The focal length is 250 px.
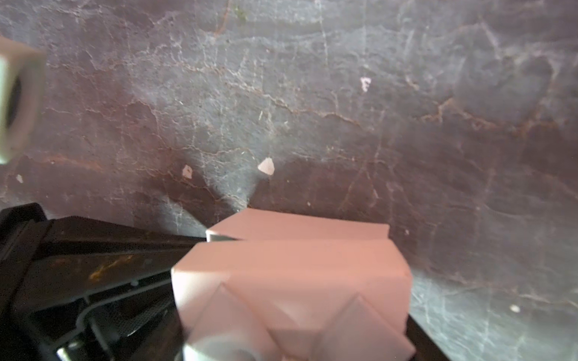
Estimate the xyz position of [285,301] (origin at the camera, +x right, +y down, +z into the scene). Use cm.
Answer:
(-0.1, 3.2, 7.4)

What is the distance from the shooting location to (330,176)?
0.408 feet

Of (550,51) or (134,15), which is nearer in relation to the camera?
(550,51)

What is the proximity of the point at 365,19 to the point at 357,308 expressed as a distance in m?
0.105

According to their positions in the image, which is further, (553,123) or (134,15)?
(134,15)

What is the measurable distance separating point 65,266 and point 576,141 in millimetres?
200

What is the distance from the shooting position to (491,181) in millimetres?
108

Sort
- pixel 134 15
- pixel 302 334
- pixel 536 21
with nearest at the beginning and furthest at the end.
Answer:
pixel 302 334, pixel 536 21, pixel 134 15

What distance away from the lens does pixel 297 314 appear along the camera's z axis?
0.242ft

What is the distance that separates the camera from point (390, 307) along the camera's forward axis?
73mm

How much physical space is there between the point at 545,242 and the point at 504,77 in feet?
0.214

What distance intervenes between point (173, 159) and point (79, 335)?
3.29 inches

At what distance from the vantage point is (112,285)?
9.4 centimetres

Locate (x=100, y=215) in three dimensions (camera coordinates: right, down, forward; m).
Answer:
(-0.126, 0.022, 0.167)

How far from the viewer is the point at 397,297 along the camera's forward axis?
0.241ft

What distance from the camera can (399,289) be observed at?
74 mm

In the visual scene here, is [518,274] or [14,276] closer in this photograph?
[14,276]

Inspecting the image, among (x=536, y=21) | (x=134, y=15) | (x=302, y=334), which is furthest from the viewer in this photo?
(x=134, y=15)

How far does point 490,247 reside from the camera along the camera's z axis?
0.113 meters

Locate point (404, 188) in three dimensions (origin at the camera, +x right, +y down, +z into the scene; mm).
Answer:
(53, 3, 117)

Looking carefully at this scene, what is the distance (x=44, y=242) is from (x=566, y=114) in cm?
21.2

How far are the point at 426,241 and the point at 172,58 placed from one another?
154mm

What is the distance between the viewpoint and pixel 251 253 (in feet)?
0.284
